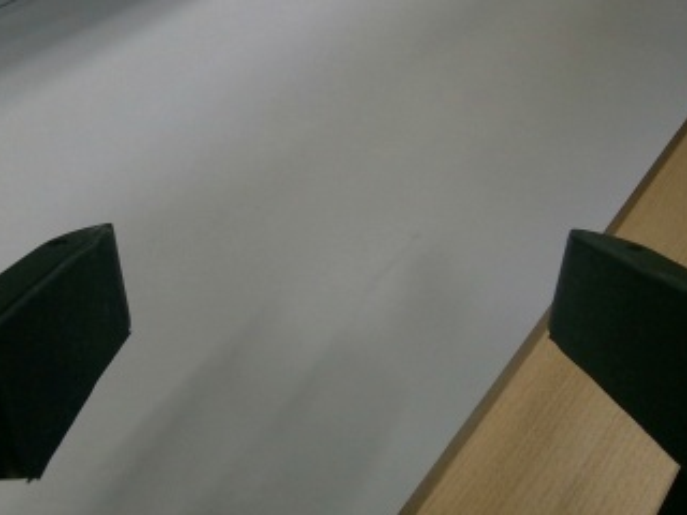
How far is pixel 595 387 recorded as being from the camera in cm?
15.4

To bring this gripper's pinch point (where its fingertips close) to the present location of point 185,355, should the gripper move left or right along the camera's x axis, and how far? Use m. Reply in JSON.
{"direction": "left", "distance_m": 0.046}

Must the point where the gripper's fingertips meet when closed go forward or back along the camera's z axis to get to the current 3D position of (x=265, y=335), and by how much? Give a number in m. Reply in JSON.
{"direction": "forward", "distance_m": 0.022}

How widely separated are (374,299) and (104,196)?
9.7 cm

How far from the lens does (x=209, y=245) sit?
0.148m

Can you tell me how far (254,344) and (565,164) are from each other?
13.4 cm

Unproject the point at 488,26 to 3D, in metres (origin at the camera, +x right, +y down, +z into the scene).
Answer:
(0.066, -0.106, 0.220)

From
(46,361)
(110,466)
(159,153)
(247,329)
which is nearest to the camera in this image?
(46,361)

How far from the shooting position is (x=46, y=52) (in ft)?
0.607

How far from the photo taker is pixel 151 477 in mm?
113

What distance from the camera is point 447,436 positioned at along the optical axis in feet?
0.414

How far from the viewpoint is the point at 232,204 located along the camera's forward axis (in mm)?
156

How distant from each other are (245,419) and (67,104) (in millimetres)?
140

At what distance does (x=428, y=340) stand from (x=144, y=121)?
13.0 cm

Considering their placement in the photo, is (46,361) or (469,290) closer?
(46,361)

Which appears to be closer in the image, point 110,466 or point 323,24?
point 110,466

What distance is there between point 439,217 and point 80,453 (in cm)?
12.8

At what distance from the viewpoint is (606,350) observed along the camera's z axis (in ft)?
0.278

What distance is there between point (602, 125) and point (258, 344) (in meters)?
0.162

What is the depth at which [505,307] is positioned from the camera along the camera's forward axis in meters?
0.148

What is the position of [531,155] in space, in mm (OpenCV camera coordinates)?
(71, -39, 182)

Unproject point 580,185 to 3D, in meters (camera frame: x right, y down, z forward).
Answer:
(0.086, -0.026, 0.177)

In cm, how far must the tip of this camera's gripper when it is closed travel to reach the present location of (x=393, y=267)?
4.2

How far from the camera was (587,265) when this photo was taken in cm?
8.9

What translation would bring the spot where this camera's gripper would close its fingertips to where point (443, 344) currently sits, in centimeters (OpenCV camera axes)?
(2.8, 2.4, 2.8)

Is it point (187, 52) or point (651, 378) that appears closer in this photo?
point (651, 378)

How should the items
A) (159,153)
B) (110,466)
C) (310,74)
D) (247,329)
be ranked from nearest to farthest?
(110,466) < (247,329) < (159,153) < (310,74)
